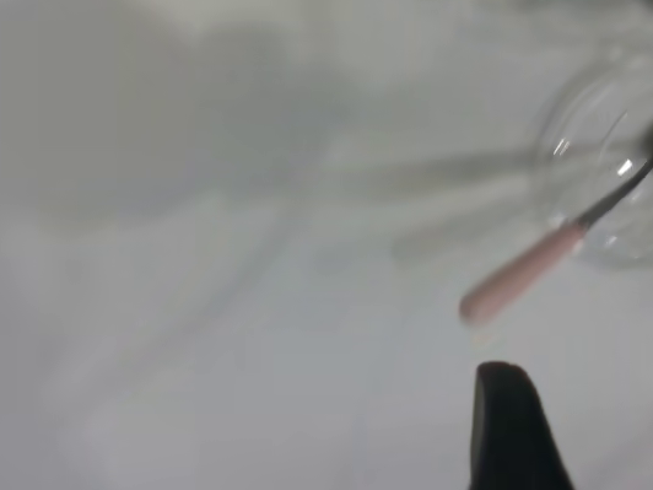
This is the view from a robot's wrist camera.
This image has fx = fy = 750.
Which one is less deep in the scene, the surface at (97, 447) or the surface at (383, 463)?
a) the surface at (97, 447) b) the surface at (383, 463)
a

Which one is less deep in the scene, the surface at (33, 170) or the pink spoon seen at (529, 269)?
a) the pink spoon seen at (529, 269) b) the surface at (33, 170)
b

Which one is less deep in the scene, the cup lid seen at (647, 206) or the surface at (65, 387)?
a) the surface at (65, 387) b) the cup lid seen at (647, 206)
a

